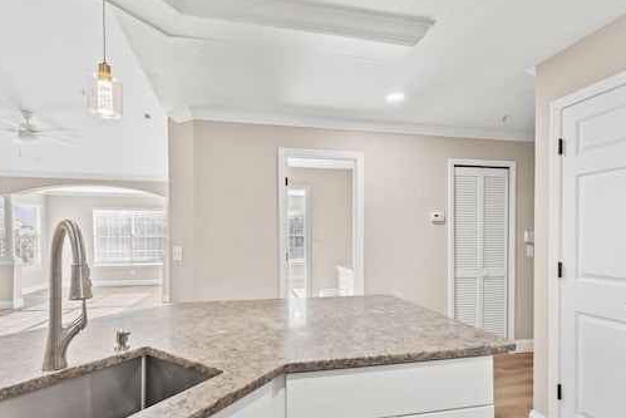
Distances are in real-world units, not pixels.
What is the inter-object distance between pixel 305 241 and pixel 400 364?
4.83 meters

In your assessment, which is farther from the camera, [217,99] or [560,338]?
[217,99]

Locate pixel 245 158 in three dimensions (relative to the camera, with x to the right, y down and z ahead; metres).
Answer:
(-0.63, -0.46, 3.38)

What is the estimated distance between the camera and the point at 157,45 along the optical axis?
2163 millimetres

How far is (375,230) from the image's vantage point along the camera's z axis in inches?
145

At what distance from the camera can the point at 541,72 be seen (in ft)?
8.12

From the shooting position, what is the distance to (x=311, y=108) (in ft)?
10.8

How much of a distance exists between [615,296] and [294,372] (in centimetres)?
181

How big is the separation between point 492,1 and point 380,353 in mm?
1713

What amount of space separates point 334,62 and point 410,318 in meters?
1.66

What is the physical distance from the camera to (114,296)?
7594 millimetres

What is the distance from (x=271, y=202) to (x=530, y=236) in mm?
2786

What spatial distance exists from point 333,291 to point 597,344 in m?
4.11

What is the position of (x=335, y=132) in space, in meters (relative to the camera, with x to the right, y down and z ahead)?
(0.22, -0.75, 3.62)

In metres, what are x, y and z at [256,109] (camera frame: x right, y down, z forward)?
(-0.51, -0.89, 3.30)

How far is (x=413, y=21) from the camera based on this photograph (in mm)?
1966

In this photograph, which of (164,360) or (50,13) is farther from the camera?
(50,13)

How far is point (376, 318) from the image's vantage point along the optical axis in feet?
5.28

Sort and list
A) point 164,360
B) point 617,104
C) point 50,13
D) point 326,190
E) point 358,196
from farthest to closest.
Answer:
point 326,190 > point 358,196 > point 50,13 > point 617,104 > point 164,360

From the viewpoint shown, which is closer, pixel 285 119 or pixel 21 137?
pixel 285 119

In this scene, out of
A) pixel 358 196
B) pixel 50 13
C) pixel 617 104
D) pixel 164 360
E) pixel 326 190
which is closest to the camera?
pixel 164 360

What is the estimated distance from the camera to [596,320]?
2003mm

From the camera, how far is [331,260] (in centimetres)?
605
